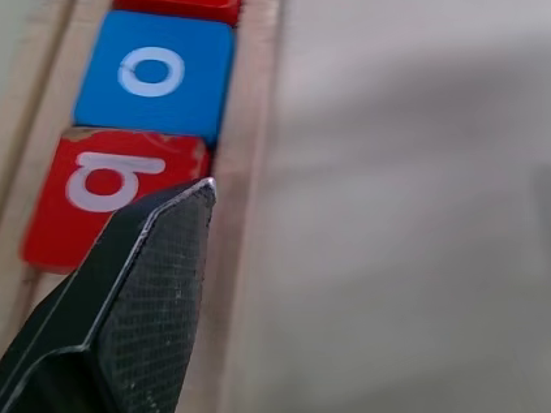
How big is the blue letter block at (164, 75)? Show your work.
Actual size ≈ 3.2 cm
Opposite edges: (91, 64), (227, 85)
Size in the image = √((227 - 91)² + (85 - 64)²) = 138 px
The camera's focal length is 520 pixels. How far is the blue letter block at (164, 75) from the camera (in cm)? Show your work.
Distance from the camera = focal length × actual size / size in the image = 520 × 3.2 / 138 = 12.1 cm
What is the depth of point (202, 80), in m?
0.117
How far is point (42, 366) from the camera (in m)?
0.055
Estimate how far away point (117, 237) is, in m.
0.070
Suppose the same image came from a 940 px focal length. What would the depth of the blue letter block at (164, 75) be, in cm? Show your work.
Distance from the camera = focal length × actual size / size in the image = 940 × 3.2 / 138 = 21.8 cm
